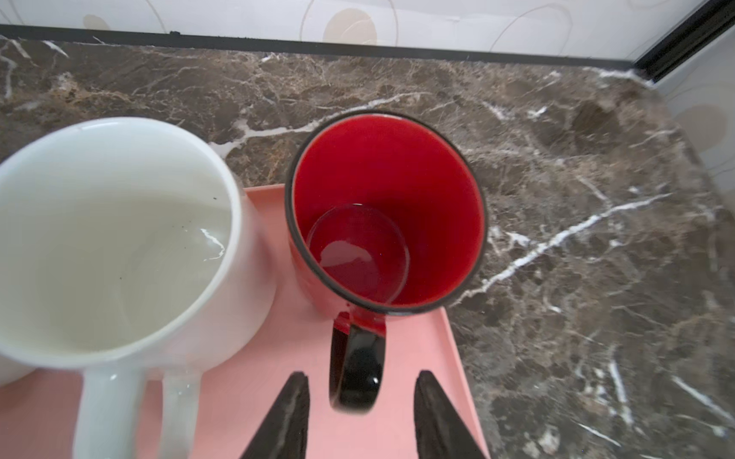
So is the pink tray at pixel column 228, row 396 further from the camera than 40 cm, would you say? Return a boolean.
False
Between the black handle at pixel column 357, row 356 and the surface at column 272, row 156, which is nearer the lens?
black handle at pixel column 357, row 356
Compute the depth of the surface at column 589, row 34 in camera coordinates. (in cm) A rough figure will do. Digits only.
36
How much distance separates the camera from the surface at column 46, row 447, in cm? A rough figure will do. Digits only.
13
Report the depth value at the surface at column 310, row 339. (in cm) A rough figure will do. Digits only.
17
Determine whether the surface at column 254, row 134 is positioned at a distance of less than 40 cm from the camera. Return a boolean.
True
